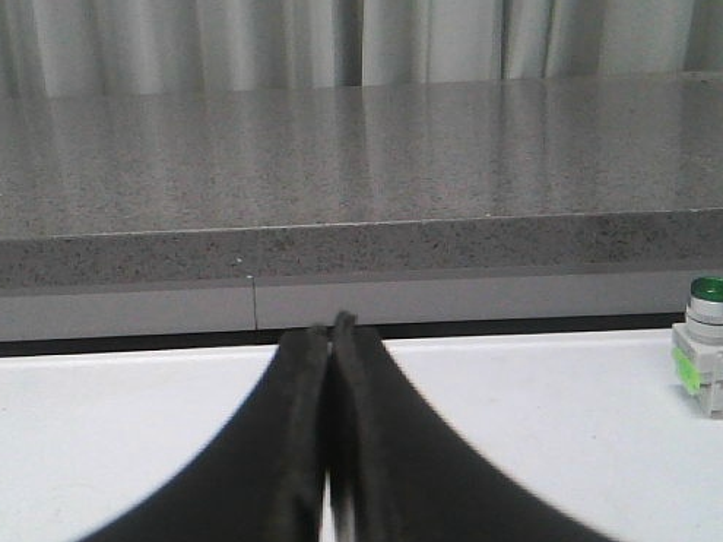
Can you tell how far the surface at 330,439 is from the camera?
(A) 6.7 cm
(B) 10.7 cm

(B) 10.7 cm

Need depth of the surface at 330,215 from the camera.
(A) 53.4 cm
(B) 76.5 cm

(A) 53.4 cm

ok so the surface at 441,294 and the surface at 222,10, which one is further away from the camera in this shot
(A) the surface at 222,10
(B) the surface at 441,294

(A) the surface at 222,10

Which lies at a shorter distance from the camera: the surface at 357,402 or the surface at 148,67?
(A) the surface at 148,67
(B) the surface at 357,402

(B) the surface at 357,402

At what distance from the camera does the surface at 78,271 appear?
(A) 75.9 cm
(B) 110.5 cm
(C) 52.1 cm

(C) 52.1 cm

